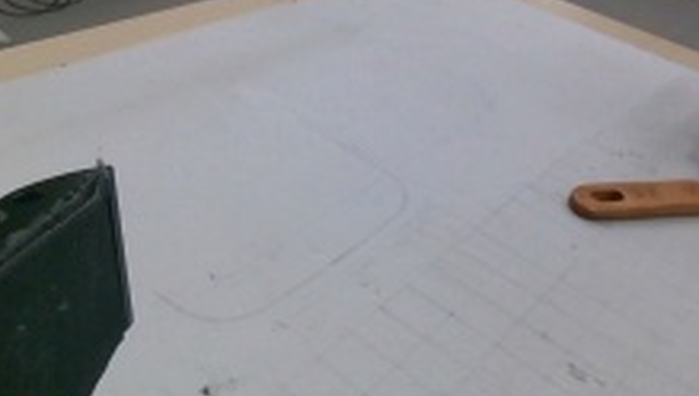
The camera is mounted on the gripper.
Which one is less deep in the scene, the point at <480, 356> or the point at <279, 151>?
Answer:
the point at <480, 356>
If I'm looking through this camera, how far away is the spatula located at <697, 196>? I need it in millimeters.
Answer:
about 390 millimetres
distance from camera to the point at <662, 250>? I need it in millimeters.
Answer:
about 359 millimetres
